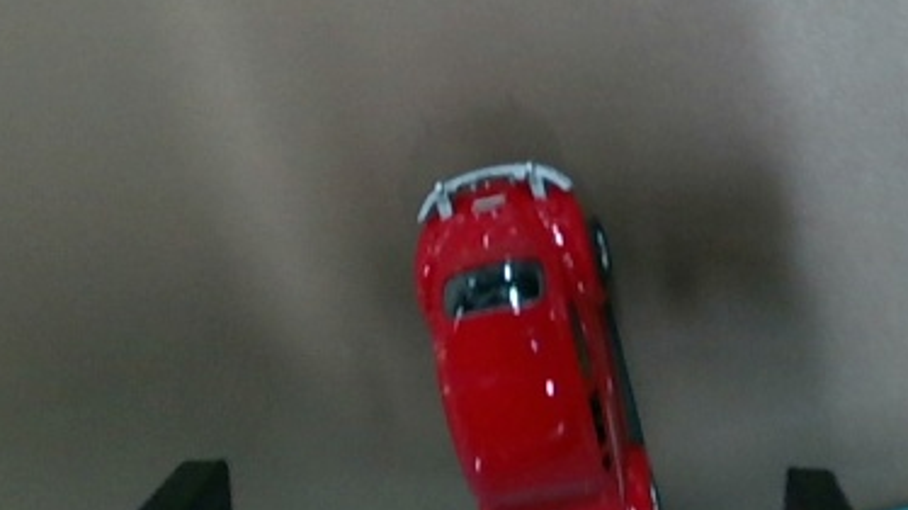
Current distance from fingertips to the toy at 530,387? Approx. 4.8 centimetres.
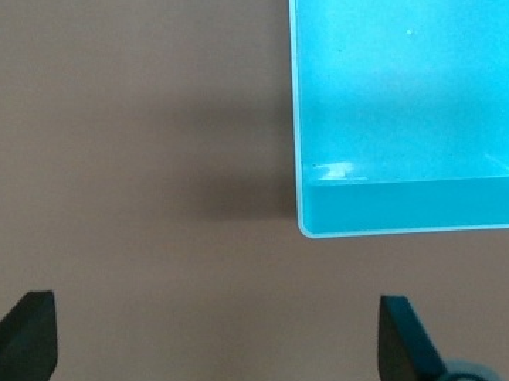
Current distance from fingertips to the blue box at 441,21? Approx. 43.0 centimetres.
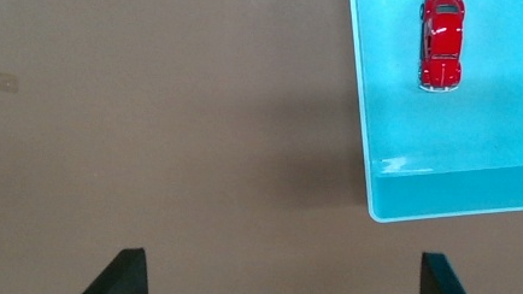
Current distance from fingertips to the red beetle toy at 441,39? Approx. 38.6 centimetres.
